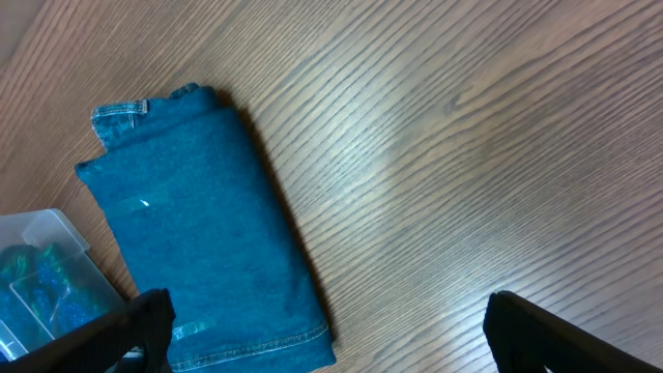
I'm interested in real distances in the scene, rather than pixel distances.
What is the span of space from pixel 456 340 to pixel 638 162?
0.230 m

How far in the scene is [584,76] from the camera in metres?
0.277

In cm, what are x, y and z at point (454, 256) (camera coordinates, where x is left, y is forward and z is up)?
(-12.3, 32.9, -7.0)

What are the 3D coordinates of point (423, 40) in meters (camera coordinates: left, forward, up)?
(-0.084, 0.299, 0.129)

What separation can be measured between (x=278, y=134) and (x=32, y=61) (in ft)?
1.047

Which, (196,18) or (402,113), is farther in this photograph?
(196,18)

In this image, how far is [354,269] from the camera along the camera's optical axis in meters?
0.355

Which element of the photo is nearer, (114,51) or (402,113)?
(402,113)

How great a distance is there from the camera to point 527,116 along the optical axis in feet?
0.957

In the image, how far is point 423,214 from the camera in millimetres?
328

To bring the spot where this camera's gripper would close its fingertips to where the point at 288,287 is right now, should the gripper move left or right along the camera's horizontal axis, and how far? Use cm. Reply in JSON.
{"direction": "left", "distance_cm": 4.0}

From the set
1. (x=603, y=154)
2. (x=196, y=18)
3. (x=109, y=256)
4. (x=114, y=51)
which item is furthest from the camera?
(x=109, y=256)

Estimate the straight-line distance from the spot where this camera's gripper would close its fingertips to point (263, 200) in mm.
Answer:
238

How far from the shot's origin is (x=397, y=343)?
1.182 ft

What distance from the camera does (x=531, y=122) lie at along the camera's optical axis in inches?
11.49

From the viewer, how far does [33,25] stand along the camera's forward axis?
0.386m

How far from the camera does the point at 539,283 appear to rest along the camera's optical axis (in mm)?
316

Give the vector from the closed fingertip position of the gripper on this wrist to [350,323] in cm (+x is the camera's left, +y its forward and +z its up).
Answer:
(-2.4, 27.3, -11.7)

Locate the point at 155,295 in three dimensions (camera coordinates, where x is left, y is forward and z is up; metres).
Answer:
(0.045, 0.088, -0.029)

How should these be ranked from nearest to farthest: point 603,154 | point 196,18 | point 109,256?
point 603,154 → point 196,18 → point 109,256

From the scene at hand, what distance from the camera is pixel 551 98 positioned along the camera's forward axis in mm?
285

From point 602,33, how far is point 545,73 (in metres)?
0.048

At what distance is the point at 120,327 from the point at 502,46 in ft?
1.068

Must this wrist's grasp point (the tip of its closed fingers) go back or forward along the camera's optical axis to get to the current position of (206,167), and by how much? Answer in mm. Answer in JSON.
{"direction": "forward", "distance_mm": 211}

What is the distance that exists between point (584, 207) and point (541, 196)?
0.037 m

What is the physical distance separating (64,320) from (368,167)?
0.382m
